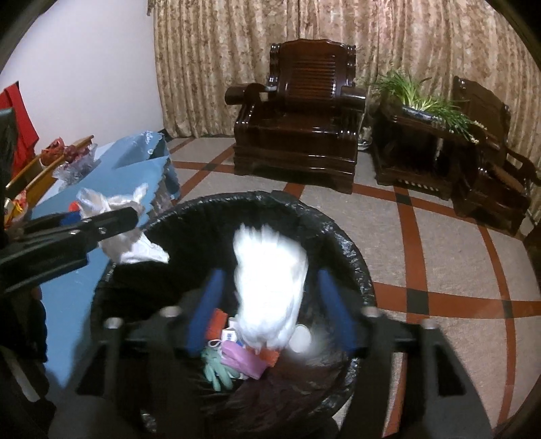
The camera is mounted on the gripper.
> Is the dark wooden armchair @ [300, 118] at less than 2000 mm from the camera? Write 1 for yes and 0 for no.
1
> In three-dimensional space, how far apart are the black-lined trash bin @ [338, 236] and the potted plant @ [426, 98]? Roughly is fine.
1425 mm
> Is the black-lined trash bin @ [338, 236] nearer to the point the photo was taken from than the potted plant @ [426, 98]? Write 1 for yes and 0 for no.
1
> What is the distance between the camera and the spot at pixel [134, 114]? Roughly is fine.
1753 mm
